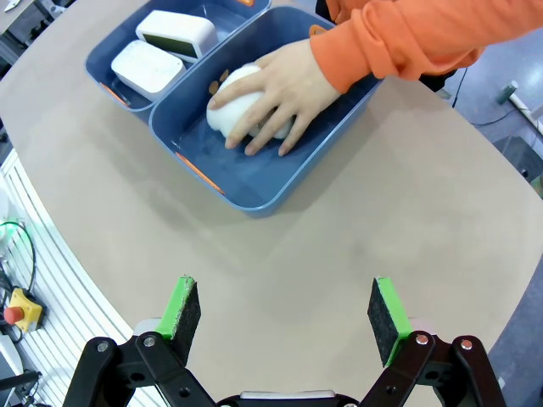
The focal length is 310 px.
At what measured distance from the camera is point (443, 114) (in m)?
0.436

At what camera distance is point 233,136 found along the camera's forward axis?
1.250 ft

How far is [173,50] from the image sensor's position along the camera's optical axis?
17.37 inches

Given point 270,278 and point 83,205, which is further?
point 83,205

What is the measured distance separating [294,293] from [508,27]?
0.425 m

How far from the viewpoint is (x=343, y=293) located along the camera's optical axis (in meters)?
0.390

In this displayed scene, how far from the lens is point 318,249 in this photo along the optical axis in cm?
40.5

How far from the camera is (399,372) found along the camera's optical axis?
76 mm

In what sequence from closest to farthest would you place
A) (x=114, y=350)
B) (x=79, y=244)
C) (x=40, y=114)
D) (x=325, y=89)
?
(x=114, y=350)
(x=325, y=89)
(x=79, y=244)
(x=40, y=114)

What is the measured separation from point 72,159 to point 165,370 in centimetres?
51.9

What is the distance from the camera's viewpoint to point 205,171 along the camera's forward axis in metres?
0.428

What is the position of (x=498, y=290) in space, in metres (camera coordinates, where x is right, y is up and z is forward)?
(0.350, -0.125, 0.372)

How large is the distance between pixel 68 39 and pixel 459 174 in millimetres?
862

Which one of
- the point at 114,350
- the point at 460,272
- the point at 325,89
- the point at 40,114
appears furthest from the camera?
the point at 40,114

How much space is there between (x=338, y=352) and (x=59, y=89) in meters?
0.706

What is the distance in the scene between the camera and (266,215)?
0.395m

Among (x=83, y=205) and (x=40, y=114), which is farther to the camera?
(x=40, y=114)

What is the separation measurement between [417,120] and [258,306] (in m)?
0.368

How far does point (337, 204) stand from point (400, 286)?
144 millimetres

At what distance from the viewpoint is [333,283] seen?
0.394 metres

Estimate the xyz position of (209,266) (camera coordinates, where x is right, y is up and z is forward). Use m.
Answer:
(-0.086, -0.078, 0.409)

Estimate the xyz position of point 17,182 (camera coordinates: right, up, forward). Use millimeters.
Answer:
(-703, 74, 637)

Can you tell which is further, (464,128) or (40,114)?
(40,114)
